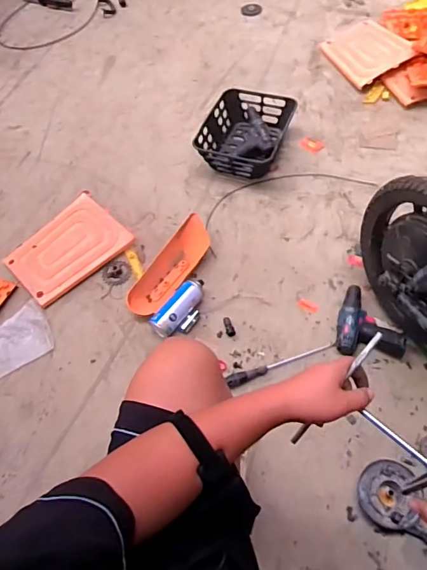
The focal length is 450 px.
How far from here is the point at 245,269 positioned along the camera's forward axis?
1309 millimetres

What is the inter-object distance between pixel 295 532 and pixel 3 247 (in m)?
1.130

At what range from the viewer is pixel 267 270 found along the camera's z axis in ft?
4.269

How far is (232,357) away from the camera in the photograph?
114.2 cm

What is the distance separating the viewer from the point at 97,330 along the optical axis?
4.008ft

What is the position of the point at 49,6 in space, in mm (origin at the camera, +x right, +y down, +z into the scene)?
(-842, -1425, 2287)

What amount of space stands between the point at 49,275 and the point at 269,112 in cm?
96.9

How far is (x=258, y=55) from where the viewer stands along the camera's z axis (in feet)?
6.264

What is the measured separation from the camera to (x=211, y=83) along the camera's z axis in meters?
1.822

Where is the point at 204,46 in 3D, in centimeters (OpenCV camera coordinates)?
(-4.0, -103.8, 194.5)

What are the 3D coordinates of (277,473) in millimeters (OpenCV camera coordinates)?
(143, 421, 996)

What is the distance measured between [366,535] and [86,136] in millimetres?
1604

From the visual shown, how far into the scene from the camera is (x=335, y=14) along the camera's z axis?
2.062m

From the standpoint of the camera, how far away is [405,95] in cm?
164.5

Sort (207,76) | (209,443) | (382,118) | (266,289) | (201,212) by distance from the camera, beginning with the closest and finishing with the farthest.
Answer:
(209,443), (266,289), (201,212), (382,118), (207,76)

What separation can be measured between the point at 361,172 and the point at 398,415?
0.798 metres

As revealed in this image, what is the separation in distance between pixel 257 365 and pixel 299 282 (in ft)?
0.937

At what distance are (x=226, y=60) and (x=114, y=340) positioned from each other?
134.9 cm

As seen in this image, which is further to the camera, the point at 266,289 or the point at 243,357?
the point at 266,289

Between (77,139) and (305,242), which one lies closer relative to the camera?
(305,242)

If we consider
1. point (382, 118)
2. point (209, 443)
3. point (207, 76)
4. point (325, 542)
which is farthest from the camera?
point (207, 76)

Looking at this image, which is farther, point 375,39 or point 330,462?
point 375,39

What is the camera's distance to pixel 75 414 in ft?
3.581
